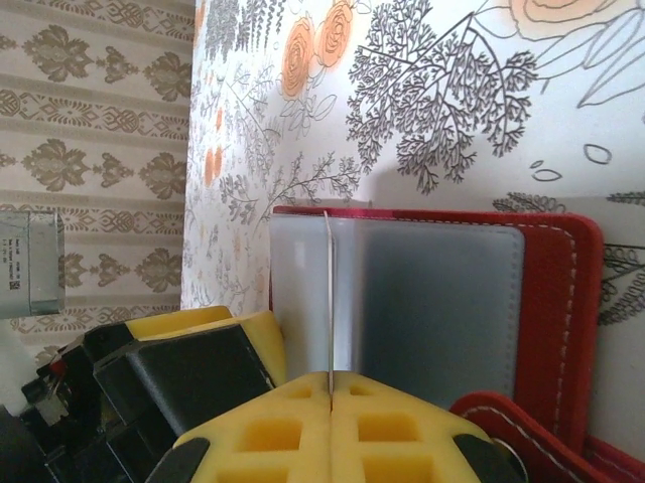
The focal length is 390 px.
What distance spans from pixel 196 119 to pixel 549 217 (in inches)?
18.09

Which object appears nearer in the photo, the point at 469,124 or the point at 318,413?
the point at 318,413

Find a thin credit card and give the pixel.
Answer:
[330, 302]

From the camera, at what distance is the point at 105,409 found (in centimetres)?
15.1

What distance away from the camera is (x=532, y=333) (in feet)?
0.256

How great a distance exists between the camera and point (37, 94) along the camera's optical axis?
492 millimetres

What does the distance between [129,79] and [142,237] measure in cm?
22.1

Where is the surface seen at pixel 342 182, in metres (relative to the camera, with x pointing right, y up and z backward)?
(0.007, 0.023, -0.158)

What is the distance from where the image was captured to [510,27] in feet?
0.297

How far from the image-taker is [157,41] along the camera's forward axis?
1.789 ft

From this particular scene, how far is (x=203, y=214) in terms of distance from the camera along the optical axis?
0.414m

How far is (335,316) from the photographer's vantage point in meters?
0.124

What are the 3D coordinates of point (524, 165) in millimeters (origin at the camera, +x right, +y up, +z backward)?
(44, 17, -87)

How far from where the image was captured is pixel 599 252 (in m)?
0.070

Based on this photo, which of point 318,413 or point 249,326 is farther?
point 249,326

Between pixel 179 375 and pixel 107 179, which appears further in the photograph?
pixel 107 179

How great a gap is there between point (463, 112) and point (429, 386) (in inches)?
2.82

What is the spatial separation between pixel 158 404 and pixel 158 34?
0.568m
